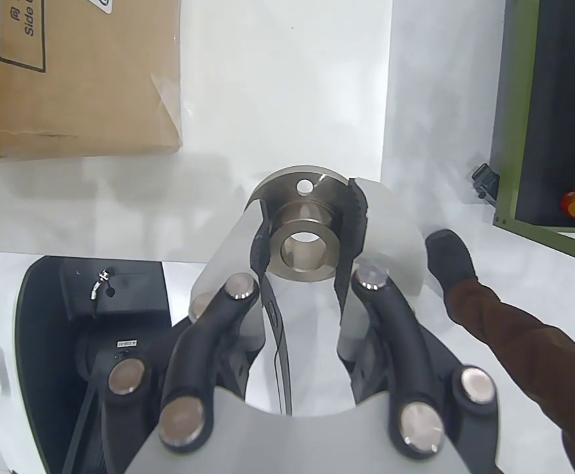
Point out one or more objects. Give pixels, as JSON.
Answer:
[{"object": "flanged metal ring", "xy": [301, 240]}]

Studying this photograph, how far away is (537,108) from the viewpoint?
59.7 cm

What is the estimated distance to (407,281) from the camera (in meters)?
0.100

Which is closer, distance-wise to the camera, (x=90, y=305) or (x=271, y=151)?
(x=271, y=151)

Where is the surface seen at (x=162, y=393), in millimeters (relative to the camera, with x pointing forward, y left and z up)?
(69, 26, -32)

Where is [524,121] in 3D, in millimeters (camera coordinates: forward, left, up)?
(582, -479, 231)

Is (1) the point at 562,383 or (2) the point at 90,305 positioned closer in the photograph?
(1) the point at 562,383

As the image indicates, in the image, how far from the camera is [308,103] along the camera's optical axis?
184mm

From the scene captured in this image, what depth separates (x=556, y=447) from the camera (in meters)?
0.963

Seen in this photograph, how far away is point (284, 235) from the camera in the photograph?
12.2cm

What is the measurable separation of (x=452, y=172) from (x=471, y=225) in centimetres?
15.1

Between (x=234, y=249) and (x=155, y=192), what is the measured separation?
0.134 meters

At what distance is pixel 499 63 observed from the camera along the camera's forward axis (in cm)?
67.8

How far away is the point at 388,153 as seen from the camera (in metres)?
0.747

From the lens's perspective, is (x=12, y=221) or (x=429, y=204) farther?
(x=429, y=204)

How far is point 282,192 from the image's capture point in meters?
0.126

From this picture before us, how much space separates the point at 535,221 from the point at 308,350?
2.157 ft

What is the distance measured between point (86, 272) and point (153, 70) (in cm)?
62.5
